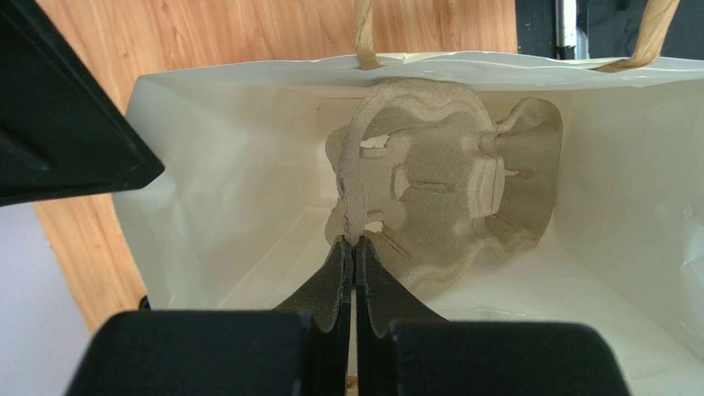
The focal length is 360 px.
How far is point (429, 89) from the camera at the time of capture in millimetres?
149

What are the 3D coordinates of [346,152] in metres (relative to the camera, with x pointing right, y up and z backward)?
(-0.004, 0.018, -0.134)

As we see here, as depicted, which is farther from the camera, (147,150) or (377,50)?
(377,50)

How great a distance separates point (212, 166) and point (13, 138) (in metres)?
0.08

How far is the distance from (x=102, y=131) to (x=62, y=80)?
0.059 feet

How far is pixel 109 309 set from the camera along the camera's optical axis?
0.58 meters

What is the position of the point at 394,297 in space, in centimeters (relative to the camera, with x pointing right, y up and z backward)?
(0.9, -2.3, -8.5)

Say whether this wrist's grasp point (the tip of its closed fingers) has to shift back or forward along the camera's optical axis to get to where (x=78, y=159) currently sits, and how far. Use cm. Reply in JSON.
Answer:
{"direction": "back", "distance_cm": 4.5}

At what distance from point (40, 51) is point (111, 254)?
0.56 m

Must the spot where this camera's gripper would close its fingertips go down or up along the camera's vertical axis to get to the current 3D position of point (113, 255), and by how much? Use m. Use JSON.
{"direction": "down", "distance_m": 0.064}

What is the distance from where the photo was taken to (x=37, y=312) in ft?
1.78

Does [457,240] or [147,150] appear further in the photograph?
[457,240]

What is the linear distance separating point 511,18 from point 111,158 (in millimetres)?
352

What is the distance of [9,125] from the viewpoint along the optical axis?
87 millimetres

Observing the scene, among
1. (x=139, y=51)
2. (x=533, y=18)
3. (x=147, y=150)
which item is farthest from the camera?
(x=139, y=51)

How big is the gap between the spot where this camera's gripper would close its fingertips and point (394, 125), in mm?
56

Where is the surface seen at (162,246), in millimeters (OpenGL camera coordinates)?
(-82, -19, -149)

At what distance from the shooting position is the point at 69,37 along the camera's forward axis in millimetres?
447

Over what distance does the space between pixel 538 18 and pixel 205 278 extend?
1.175 feet

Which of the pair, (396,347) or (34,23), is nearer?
(396,347)

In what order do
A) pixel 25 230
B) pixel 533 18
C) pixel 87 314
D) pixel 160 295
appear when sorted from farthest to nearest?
1. pixel 87 314
2. pixel 25 230
3. pixel 533 18
4. pixel 160 295

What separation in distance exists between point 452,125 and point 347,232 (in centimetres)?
7.8

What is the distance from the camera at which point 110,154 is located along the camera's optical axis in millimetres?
111

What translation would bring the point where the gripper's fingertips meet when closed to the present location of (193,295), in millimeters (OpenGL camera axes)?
(-77, -25, -19)

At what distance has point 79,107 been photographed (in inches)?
3.81

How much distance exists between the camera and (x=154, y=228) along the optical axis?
0.14 m

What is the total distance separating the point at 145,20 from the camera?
1.364 feet
